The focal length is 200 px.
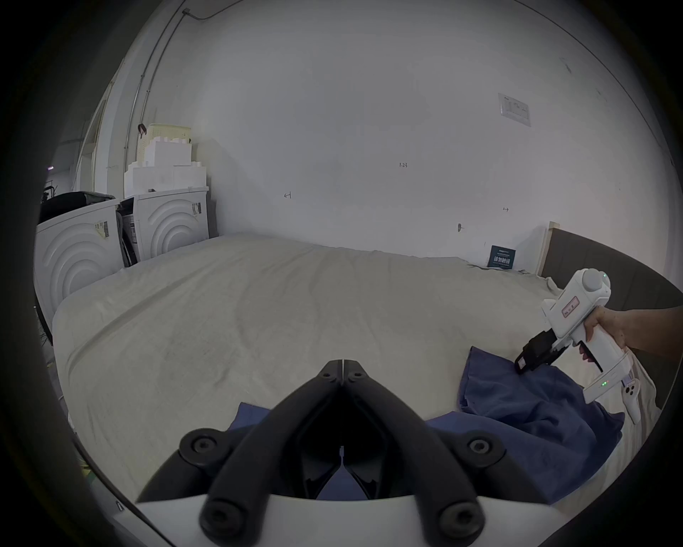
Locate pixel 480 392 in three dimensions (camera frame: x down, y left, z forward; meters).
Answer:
(0.189, -0.220, 0.235)

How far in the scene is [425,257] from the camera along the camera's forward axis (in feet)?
3.265

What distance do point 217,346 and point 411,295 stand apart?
0.494 m

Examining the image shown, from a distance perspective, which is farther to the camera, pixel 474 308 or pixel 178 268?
pixel 178 268

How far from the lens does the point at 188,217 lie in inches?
39.01

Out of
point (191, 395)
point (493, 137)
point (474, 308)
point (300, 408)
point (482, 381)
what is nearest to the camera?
point (300, 408)

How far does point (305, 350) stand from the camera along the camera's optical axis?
1.090 ft

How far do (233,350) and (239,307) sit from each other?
0.463 feet

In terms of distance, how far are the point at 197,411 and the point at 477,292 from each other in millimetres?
767

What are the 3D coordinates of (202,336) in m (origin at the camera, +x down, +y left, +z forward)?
(0.122, 0.274, 0.322)

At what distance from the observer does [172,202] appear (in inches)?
33.14

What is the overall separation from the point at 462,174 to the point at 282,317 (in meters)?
1.051

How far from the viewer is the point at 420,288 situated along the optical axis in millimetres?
598

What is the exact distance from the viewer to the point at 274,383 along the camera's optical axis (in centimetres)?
26.1

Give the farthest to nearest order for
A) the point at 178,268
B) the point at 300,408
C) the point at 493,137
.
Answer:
the point at 493,137, the point at 178,268, the point at 300,408

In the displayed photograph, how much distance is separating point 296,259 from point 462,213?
2.841 ft

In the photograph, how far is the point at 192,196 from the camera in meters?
0.986

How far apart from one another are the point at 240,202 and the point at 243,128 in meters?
0.522

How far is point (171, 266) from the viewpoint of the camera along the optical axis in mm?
612

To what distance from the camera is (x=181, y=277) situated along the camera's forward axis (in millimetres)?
531

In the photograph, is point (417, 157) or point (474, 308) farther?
point (417, 157)

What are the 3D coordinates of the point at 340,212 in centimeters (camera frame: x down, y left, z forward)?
(-33.8, 1.0, 107.0)

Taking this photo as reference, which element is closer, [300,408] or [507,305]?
[300,408]
